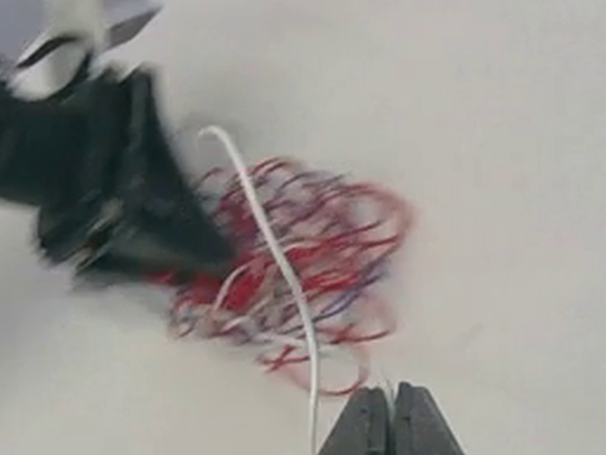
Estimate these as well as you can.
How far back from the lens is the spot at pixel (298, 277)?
It's roughly 52.0 centimeters from the lens.
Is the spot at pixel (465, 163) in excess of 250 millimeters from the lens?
Yes.
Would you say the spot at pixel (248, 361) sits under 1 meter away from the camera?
Yes.
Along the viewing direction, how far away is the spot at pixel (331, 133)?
Approximately 58.6 centimeters.
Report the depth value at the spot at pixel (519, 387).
Depth: 42.0 centimeters.
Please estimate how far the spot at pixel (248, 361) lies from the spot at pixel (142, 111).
My estimate is 14.2 centimeters.
